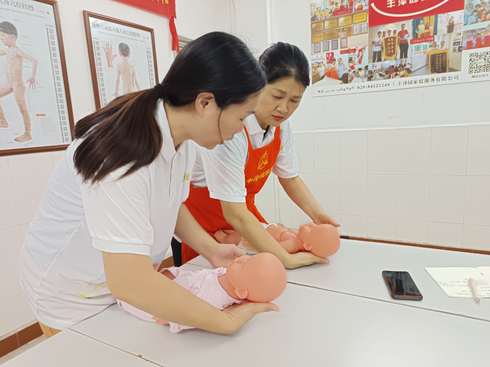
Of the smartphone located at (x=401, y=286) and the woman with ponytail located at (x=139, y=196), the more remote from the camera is the smartphone.
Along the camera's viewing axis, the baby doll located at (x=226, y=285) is 34 in out.
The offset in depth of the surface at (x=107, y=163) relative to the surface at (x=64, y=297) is -7 in.
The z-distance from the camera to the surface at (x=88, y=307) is 34 in.
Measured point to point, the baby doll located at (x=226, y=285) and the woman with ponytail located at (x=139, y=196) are 13 in apart.
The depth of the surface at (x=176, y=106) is 30 in.
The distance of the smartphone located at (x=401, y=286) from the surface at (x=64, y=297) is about 32 in.
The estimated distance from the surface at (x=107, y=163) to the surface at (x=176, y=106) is 8 in.
